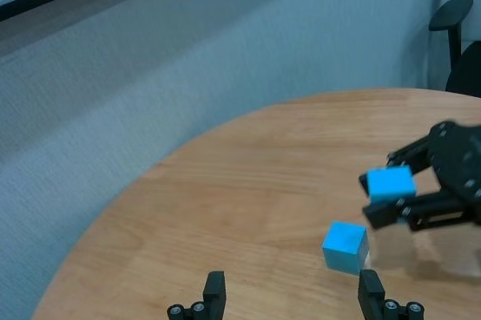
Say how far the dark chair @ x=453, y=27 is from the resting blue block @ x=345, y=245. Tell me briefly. Estimated: 999 mm.
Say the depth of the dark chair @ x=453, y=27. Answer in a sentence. It's 990 mm away.
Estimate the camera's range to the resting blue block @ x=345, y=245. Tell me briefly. About 279 mm.
